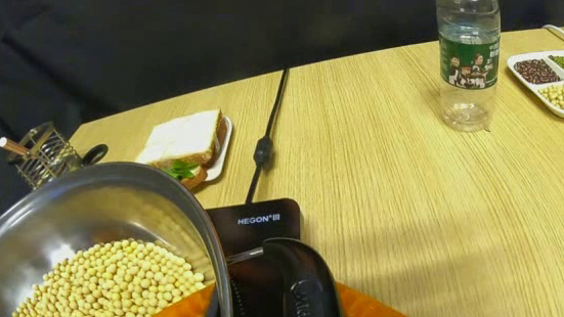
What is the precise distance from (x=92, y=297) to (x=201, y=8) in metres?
0.521

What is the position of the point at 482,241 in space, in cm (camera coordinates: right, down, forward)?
(15.8, 7.6, 21.7)

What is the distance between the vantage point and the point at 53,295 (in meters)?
0.225

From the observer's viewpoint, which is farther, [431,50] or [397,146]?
[431,50]

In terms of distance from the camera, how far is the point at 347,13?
1.700 ft

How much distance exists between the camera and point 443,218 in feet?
0.812

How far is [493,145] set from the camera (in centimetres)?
28.6

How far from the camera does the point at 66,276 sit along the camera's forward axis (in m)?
0.240

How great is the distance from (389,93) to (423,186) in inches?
7.21

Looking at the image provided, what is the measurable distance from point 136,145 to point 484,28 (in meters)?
0.494

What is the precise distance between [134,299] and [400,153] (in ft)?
0.949

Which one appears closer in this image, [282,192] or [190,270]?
[190,270]

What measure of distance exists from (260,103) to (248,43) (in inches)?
6.77

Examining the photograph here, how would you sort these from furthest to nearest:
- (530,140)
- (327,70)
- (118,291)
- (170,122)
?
1. (327,70)
2. (170,122)
3. (530,140)
4. (118,291)

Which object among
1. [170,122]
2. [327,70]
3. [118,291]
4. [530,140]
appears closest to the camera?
[118,291]

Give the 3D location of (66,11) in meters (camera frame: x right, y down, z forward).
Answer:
(-0.420, -0.321, 0.476)

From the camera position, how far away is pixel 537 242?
0.193 m

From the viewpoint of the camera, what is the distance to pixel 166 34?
21.23 inches

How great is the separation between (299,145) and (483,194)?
0.213 m

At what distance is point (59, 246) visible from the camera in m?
0.260

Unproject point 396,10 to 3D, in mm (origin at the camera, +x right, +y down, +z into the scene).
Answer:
(208, -296, 506)

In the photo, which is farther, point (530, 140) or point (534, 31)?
point (534, 31)

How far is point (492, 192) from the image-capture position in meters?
0.247
